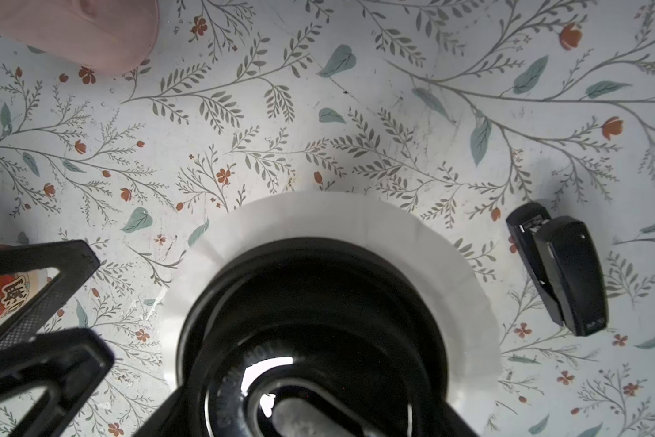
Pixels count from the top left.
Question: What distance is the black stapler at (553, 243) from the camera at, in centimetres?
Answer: 21.4

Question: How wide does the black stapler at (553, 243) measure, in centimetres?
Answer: 5.4

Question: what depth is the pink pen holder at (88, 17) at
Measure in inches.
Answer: 7.2

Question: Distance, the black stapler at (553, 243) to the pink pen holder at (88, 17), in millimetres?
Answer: 340

